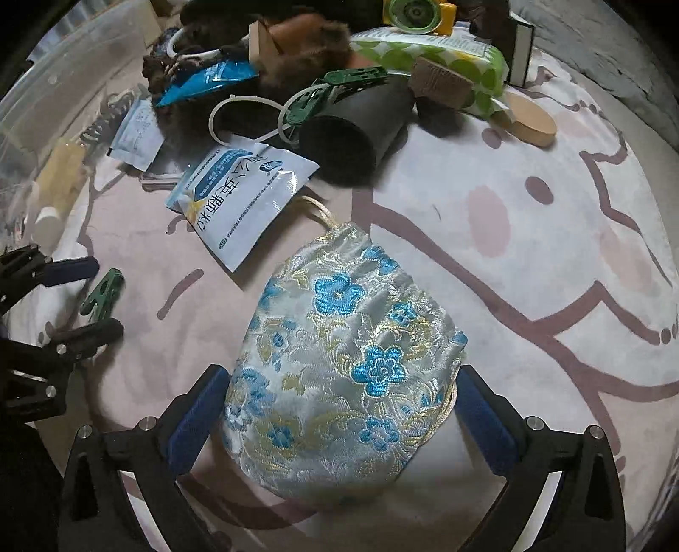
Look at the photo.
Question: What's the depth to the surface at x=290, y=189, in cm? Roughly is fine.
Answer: 12 cm.

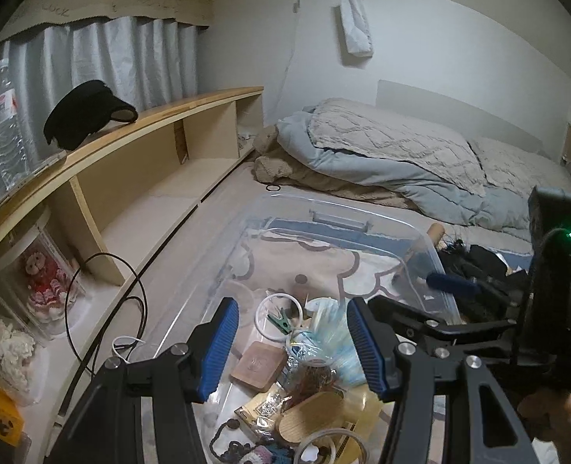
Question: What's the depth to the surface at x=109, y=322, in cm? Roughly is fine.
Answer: 37 cm.

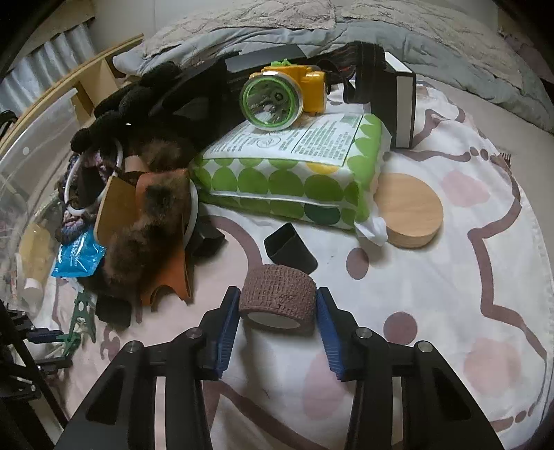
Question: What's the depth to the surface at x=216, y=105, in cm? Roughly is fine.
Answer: 17 cm.

